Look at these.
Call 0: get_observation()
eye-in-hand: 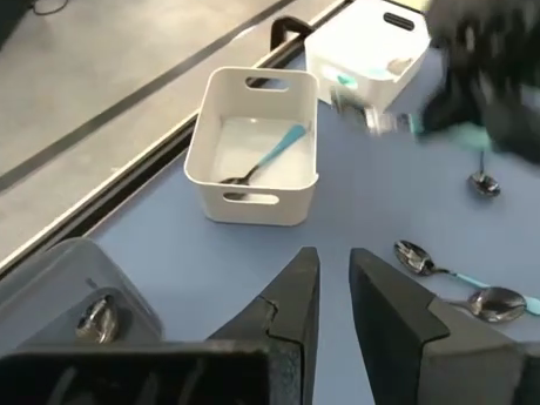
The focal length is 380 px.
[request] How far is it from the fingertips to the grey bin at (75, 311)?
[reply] Approx. 369 millimetres.
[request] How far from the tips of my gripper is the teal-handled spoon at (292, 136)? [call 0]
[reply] Approx. 432 millimetres.
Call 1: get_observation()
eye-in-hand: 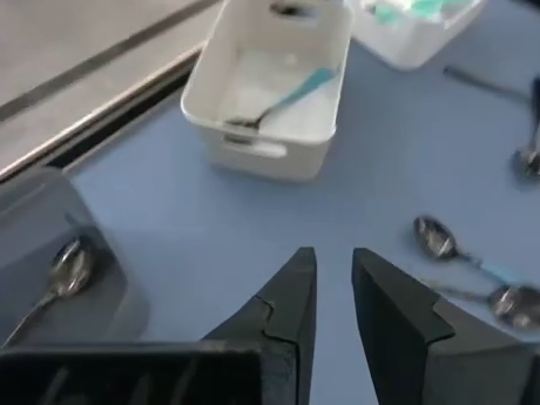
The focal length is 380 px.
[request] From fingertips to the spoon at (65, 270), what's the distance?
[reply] Approx. 302 millimetres.
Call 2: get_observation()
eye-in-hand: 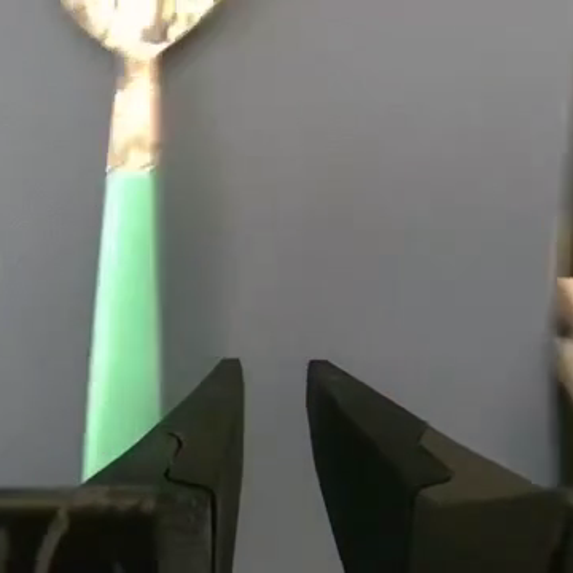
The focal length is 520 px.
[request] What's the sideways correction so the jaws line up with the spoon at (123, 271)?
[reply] Left by 36 millimetres.
